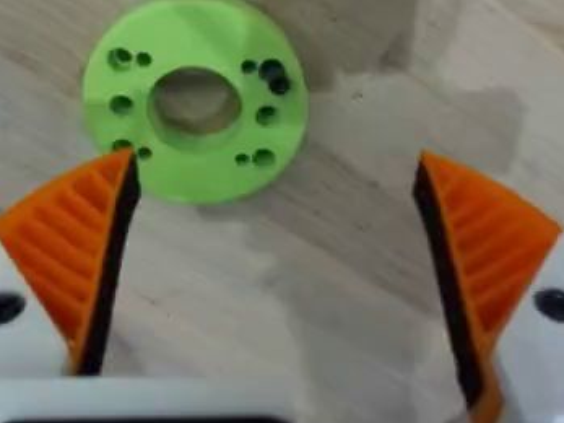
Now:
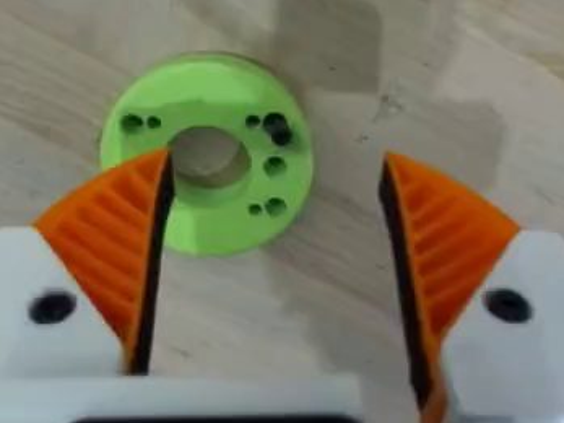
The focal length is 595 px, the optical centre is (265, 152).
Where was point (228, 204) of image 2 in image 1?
[214, 151]
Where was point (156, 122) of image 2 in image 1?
[146, 59]
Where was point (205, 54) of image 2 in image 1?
out of view
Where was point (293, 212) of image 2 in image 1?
[280, 165]
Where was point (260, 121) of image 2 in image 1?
[257, 67]
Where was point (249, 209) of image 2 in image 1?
[236, 158]
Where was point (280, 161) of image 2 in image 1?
[273, 112]
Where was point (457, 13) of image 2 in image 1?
out of view
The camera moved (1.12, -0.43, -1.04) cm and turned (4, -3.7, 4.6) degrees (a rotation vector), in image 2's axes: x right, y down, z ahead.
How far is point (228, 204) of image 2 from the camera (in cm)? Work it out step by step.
In image 1: (214, 151)
Lens distortion: small
With the camera's turn undone = (214, 151) rotated by (-4, 3.7, -4.6) degrees = (254, 195)
Parallax in x = 254 - 228 = 26 px
Pixels from centre = 254 - 265 = -11 px
Depth = (focal length × move right - pixels from centre × move ahead) / parallax = (595 × 1.12 - (-11) × (-1.04)) / 26 = (666.4 - 11.44) / 26 = 654.96 / 26 = 25.2 cm
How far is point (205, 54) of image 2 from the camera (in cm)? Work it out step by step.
In image 1: out of view, so can't triangulate
Depth ≈ 24.6 cm
